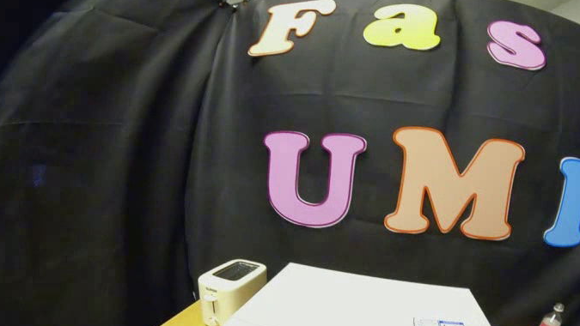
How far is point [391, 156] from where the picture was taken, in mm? 681 millimeters
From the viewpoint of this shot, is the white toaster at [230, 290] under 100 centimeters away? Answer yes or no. Yes
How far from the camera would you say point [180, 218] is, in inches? 35.7 inches
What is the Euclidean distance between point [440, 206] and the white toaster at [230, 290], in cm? 57.5 centimeters
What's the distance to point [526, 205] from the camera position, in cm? 49.7 centimeters
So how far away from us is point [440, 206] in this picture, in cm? 60.4 centimeters
